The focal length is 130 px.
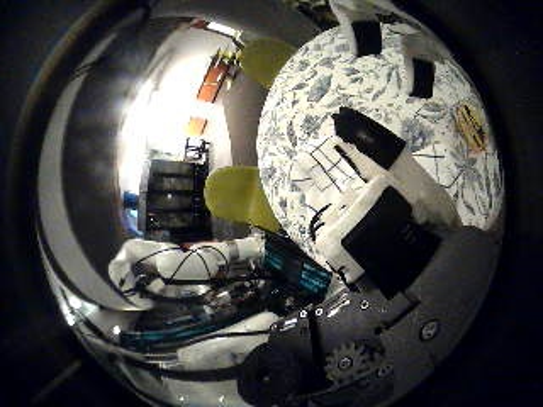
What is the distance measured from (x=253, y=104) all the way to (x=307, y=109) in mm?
2384

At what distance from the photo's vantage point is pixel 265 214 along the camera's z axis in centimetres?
103.5

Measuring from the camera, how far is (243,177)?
1.010 meters

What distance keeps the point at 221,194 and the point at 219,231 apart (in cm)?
231.8

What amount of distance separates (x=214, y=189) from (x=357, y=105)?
972mm

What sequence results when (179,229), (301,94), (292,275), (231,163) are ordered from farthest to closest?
(179,229) > (231,163) > (292,275) > (301,94)

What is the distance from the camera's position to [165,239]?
2.960 m

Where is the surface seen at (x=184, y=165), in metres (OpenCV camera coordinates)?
(-2.508, -1.045, 3.289)

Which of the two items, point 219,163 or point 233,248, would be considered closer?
point 233,248

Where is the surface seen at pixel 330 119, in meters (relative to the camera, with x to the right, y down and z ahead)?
(0.166, -0.224, 0.298)

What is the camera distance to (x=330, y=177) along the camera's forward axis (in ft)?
0.854

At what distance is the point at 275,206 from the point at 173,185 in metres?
3.853

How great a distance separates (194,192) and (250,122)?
2524 mm

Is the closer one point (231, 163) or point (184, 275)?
point (184, 275)

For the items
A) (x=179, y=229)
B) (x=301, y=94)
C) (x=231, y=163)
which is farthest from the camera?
(x=179, y=229)

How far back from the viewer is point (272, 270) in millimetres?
558

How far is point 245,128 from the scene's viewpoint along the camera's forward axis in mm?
2249

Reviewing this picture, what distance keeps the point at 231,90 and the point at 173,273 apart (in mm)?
4374

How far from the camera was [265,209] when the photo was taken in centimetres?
103.6

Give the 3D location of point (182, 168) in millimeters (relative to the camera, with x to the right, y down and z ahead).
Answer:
(-2545, -940, 3268)

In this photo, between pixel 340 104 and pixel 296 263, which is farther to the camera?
pixel 296 263

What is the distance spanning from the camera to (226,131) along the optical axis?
2.809 metres

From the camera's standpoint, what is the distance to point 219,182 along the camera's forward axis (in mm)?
948
